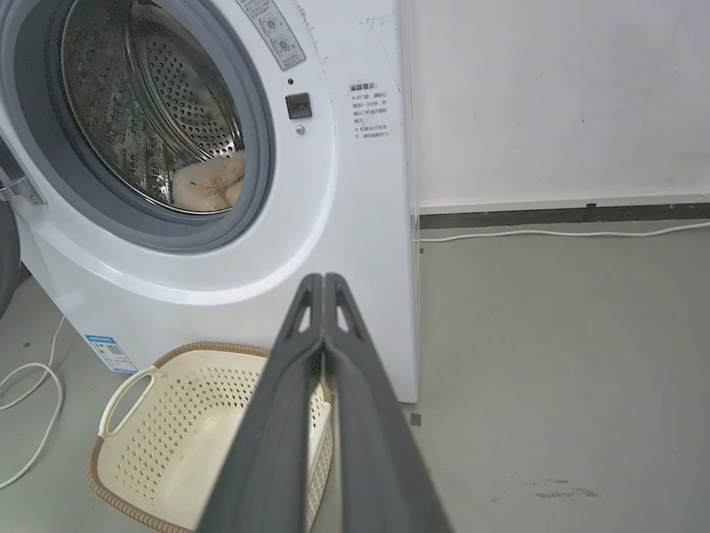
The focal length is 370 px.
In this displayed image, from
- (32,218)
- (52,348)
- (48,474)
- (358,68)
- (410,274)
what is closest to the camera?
(358,68)

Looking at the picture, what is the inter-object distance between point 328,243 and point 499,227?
0.686m

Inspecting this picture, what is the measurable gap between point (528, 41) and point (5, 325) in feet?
4.846

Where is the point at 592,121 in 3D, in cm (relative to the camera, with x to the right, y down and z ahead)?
(48.8, -30.1, 78.7)

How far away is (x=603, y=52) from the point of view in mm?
710

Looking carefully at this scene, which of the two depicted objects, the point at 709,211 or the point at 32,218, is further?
the point at 709,211

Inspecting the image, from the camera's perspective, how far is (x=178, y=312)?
527 mm

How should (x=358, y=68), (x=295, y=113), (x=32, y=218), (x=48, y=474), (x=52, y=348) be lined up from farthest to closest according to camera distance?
(x=52, y=348) → (x=48, y=474) → (x=32, y=218) → (x=295, y=113) → (x=358, y=68)

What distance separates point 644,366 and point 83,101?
0.951 metres

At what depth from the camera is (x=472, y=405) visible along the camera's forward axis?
0.601m

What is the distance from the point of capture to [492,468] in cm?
52.3

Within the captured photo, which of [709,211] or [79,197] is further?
[709,211]

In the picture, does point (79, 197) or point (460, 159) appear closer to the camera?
point (79, 197)

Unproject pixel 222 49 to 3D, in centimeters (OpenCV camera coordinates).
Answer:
(-11.9, -19.6, 30.8)

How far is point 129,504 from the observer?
1.243 ft

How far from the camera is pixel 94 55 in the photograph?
45.4 centimetres

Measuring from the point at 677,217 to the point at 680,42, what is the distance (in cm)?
37.6

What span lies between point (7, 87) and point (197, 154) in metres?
0.341

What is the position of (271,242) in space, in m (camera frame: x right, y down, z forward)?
(-0.105, -0.031, 0.441)

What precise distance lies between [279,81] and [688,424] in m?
0.700

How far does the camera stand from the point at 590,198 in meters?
0.884

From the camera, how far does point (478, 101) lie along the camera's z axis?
79.3cm

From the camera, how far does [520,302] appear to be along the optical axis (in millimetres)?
763
